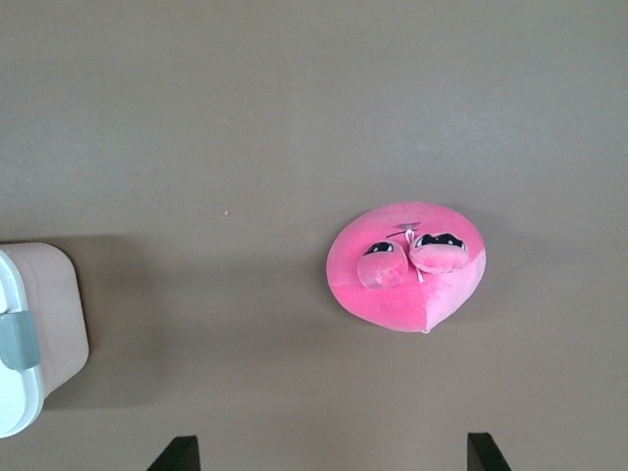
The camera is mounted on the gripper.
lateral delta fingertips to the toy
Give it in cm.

Probably 5.2 centimetres right.

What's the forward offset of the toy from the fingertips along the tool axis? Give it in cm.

Close to 27.6 centimetres.

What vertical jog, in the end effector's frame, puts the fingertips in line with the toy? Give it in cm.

Target offset 4.0 centimetres up.

